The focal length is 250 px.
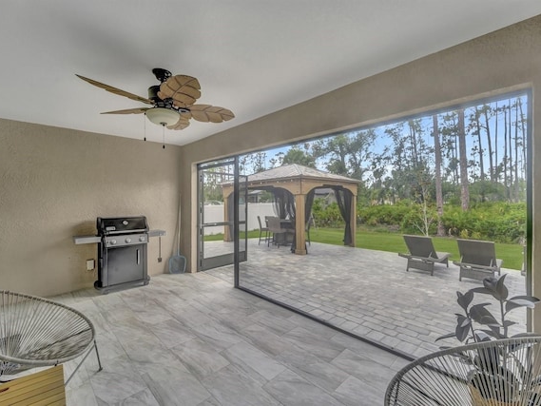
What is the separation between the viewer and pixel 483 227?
2476 mm

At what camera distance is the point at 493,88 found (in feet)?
5.47

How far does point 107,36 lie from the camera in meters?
1.74

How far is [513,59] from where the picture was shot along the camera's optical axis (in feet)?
5.23

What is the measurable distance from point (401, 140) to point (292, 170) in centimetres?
270

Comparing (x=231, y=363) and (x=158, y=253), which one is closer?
(x=231, y=363)

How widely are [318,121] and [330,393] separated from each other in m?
2.51

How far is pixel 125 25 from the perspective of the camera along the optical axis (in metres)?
1.63

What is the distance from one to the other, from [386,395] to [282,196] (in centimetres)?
523

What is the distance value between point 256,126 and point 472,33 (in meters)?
2.41

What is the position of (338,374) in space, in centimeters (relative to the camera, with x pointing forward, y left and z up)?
(205, -58, -143)

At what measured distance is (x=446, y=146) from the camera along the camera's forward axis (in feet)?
8.55

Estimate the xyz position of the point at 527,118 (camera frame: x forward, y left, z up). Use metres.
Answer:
(1.65, -1.76, 0.58)

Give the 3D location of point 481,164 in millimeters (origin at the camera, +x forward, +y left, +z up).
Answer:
(2347, -2049, 379)

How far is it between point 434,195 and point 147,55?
10.7 feet

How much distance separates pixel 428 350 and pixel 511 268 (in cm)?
113

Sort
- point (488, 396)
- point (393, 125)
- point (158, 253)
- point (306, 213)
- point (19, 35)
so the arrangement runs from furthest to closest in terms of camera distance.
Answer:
point (306, 213) → point (158, 253) → point (393, 125) → point (19, 35) → point (488, 396)

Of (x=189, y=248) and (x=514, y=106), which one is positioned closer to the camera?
(x=514, y=106)

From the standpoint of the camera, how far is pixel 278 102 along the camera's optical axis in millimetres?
2906

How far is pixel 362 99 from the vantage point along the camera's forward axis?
92.7 inches

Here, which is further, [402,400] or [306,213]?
[306,213]

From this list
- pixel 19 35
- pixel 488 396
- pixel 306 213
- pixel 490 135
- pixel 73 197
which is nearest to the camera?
pixel 488 396

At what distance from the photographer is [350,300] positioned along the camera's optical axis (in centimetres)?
359
